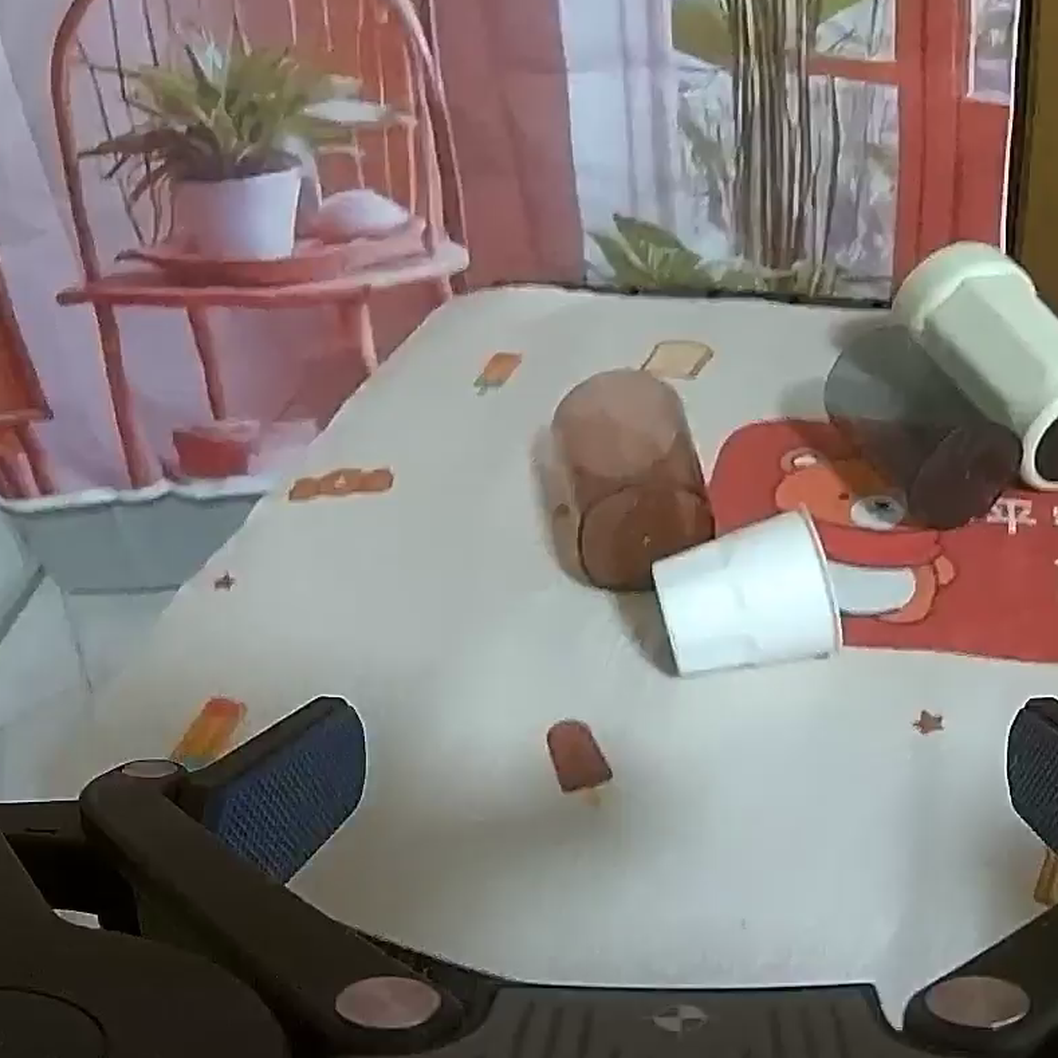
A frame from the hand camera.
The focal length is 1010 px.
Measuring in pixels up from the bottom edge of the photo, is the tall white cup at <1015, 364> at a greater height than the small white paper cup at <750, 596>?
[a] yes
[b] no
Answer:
a
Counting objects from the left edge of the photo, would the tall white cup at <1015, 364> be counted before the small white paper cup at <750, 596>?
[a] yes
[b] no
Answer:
b
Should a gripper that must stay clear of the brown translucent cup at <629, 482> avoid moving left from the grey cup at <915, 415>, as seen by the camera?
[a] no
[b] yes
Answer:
b
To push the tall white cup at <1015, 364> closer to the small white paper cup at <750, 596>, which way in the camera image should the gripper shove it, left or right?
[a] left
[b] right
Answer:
a
